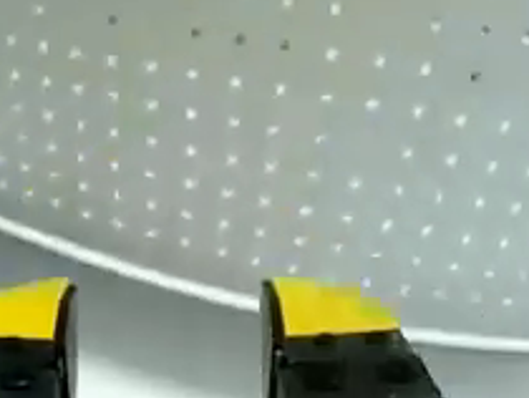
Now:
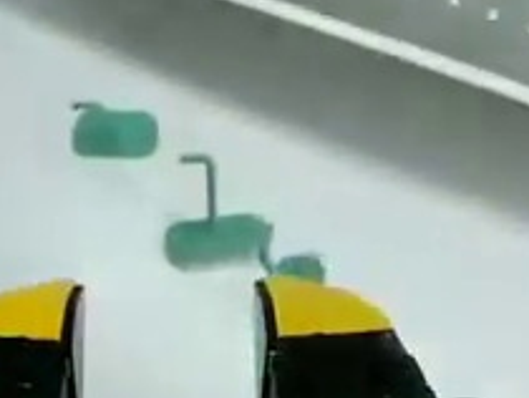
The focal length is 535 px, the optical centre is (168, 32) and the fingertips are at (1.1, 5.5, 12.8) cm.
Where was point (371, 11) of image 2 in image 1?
[190, 252]
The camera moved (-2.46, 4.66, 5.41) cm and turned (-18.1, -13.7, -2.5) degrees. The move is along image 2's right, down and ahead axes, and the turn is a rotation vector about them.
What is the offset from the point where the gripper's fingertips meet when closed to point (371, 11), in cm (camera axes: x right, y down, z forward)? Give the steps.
In image 1: (190, 252)
Lens distortion: too large to triangulate
Depth by eye ≈ 30.7 cm
Right of the camera ≈ 12.3 cm
Down from the camera ≈ -1.3 cm
Offset = (right, down, depth) − fingertips = (12.3, -1.3, 30.7) − (1.1, 5.5, 12.8) = (11.2, -6.8, 17.9) cm
Between the fingers? no
